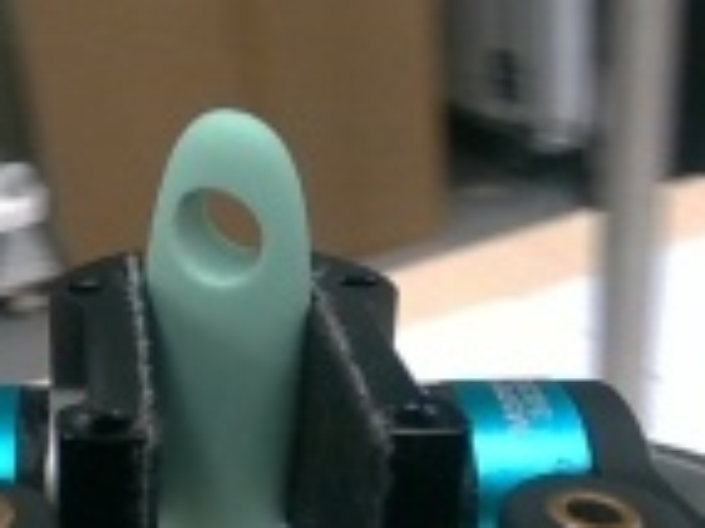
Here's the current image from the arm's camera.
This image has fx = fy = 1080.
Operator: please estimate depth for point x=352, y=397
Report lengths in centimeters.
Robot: 8.7 centimeters
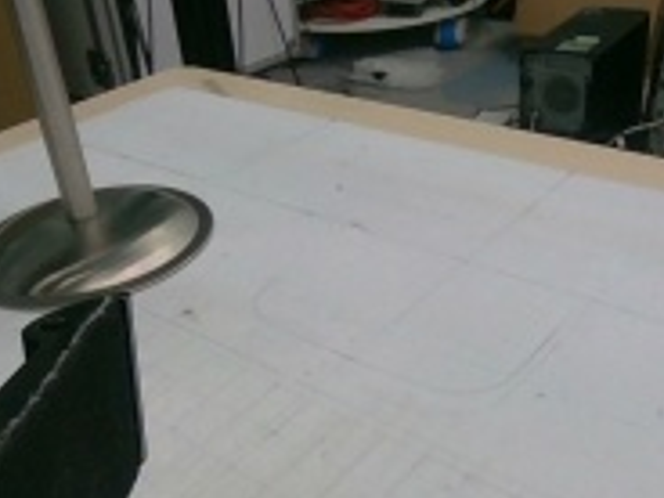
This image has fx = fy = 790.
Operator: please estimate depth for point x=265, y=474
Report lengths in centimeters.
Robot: 29.5 centimeters
